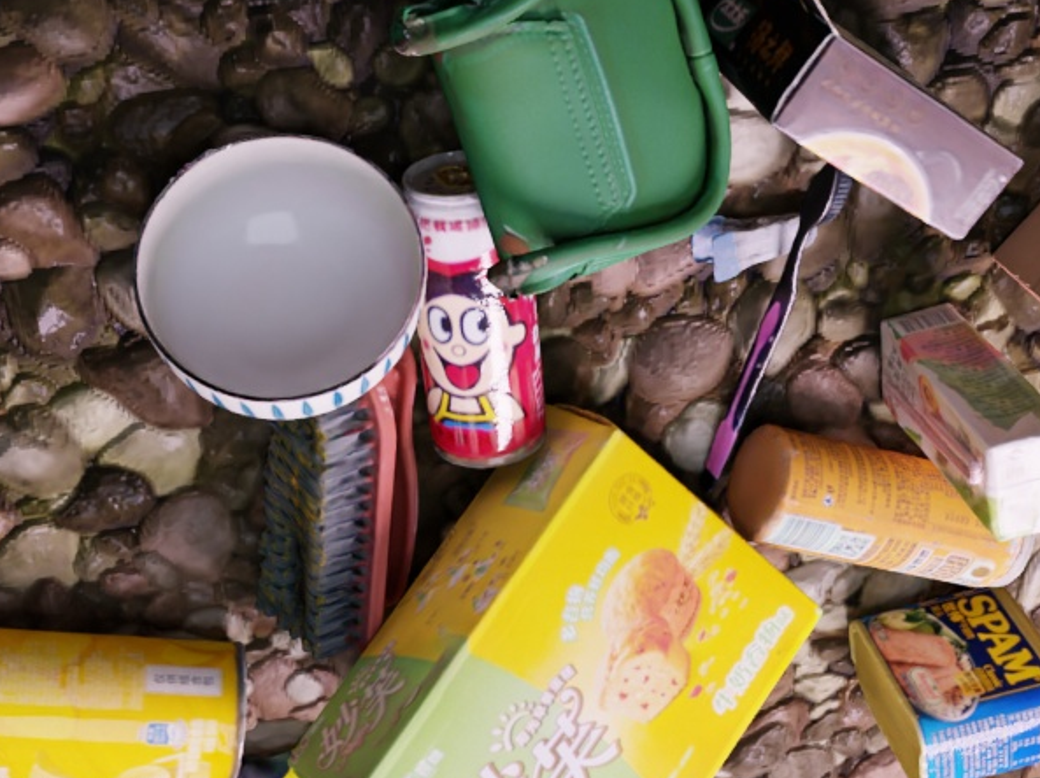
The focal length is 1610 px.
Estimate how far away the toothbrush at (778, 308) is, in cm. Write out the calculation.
Edge pixels: (838, 169), (702, 481)
Physical size parallel to the image plane ≈ 16.0 cm
Size in the image = √((838 − 702)² + (481 − 169)²) = 340 px
Distance = focal length × physical size ÷ size in the image = 1610 × 16.0 ÷ 340 = 75.8 cm
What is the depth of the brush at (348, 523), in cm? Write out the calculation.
Edge pixels: (410, 350), (322, 659)
Physical size parallel to the image plane ≈ 14.6 cm
Size in the image = √((410 − 322)² + (659 − 350)²) = 321 px
Distance = focal length × physical size ÷ size in the image = 1610 × 14.6 ÷ 321 = 73.2 cm
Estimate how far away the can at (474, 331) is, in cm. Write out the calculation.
Edge pixels: (461, 152), (492, 469)
Physical size parallel to the image plane ≈ 13.9 cm
Size in the image = √((492 − 461)² + (469 − 152)²) = 319 px
Distance = focal length × physical size ÷ size in the image = 1610 × 13.9 ÷ 319 = 70.2 cm
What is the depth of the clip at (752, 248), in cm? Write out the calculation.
Edge pixels: (690, 241), (794, 239)
Physical size parallel to the image plane ≈ 4.7 cm
Size in the image = √((794 − 690)² + (241 − 239)²) = 104 px
Distance = focal length × physical size ÷ size in the image = 1610 × 4.7 ÷ 104 = 72.8 cm
